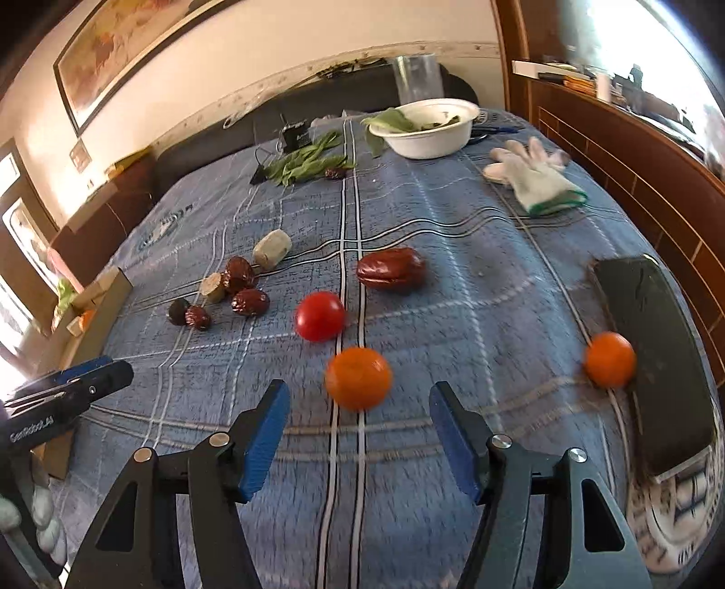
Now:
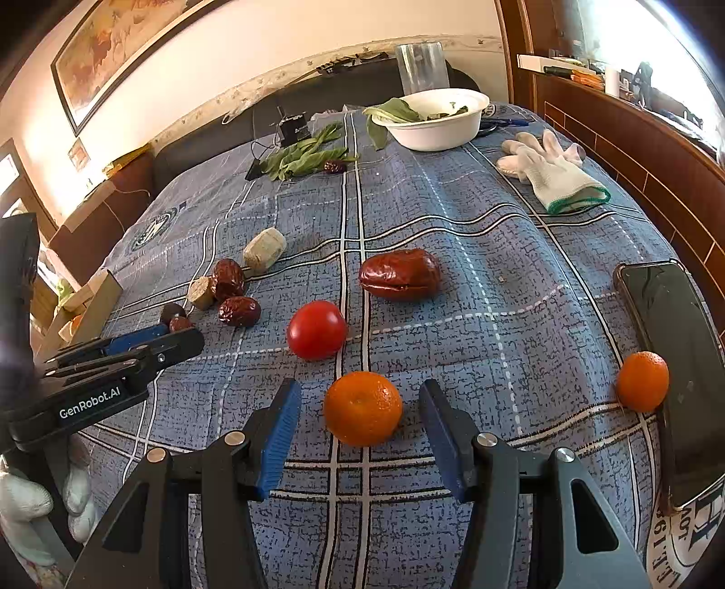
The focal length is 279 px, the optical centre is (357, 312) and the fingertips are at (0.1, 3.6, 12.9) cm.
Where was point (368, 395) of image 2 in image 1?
[363, 370]
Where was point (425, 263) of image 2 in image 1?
[412, 260]
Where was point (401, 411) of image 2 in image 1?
[391, 382]
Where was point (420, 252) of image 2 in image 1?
[408, 250]
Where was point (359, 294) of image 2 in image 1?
[356, 287]
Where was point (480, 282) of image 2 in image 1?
[461, 276]
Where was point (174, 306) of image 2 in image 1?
[186, 300]
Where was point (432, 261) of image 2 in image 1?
[419, 258]
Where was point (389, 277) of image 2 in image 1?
[381, 272]
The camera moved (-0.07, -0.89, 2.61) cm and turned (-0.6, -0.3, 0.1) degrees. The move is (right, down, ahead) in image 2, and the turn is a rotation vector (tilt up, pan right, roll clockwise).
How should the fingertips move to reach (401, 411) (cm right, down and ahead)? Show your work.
Match in image 1: (391, 382)
Lens distortion: too large to triangulate
Estimated depth ≈ 11.2 cm
Right of the camera ≈ 1.8 cm
Down from the camera ≈ 4.2 cm
Offset = (right, down, depth) - fingertips = (1.8, 4.2, 11.2) - (0.1, 3.6, 12.9) = (1.7, 0.6, -1.7) cm
Between the fingers? yes
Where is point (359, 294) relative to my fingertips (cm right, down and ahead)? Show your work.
Match in image 1: (356, 287)
Lens distortion: small
Corrected for the turn = (356, 287) rotated by (0.6, 0.3, -0.1) degrees = (357, 284)
Shift in y = 284 - 294 = -10 px
Pixels from centre = 284 - 312 = -28 px
Depth = (focal length * move down - pixels from centre * move ahead) / shift = (279 * (-0.89) - (-28) * 2.61) / (-10) = (-248.31 - (-73.08)) / (-10) = -175.23 / (-10) = 17.5 cm
Right of the camera = (x - centre x) * depth / focal length = (359 - 357) * 17.5 / 279 = 0.1 cm
Down from the camera = (y - centre y) * depth / focal length = (294 - 312) * 17.5 / 279 = -1.1 cm
Offset = (right, down, depth) - fingertips = (0.1, -1.1, 17.5) - (0.1, 3.6, 12.9) = (0.0, -4.7, 4.6) cm
Between the fingers? no
